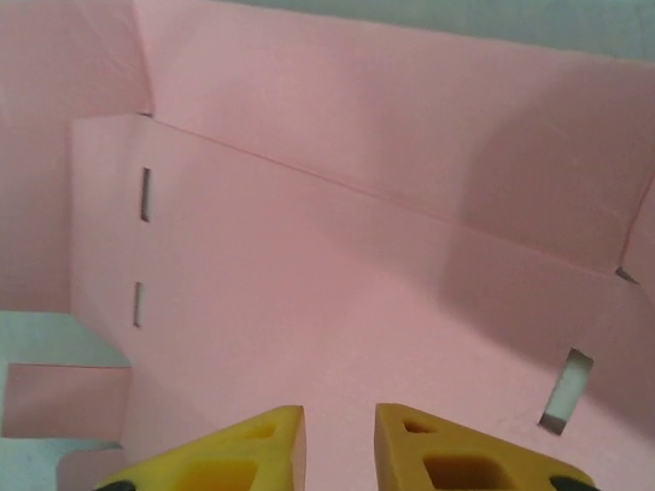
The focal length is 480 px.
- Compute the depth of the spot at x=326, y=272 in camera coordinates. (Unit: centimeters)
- About 13.3cm.
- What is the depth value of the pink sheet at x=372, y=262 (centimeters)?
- Looks like 12.4cm.
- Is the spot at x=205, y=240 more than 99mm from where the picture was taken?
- Yes
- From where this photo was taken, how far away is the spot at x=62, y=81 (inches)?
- 6.3in or so.
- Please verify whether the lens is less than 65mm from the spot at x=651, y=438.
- No
